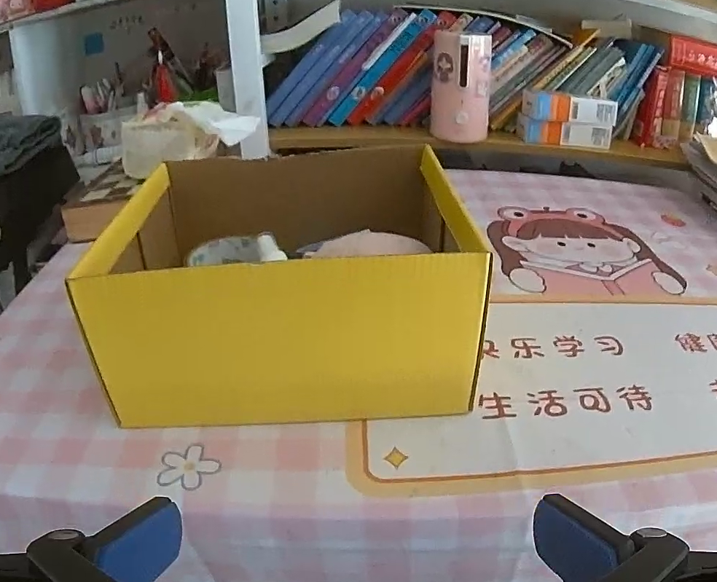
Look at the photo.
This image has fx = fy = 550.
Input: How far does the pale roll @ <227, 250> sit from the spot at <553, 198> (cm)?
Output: about 44.1 centimetres
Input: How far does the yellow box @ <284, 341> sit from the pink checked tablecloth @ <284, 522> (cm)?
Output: about 10.3 centimetres
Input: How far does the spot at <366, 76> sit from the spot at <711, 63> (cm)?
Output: about 61.6 centimetres
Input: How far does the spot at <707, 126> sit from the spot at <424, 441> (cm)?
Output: about 78.3 centimetres
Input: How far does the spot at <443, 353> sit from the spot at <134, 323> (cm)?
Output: about 18.3 centimetres
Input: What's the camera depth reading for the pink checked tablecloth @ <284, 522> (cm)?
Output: about 28.2 centimetres
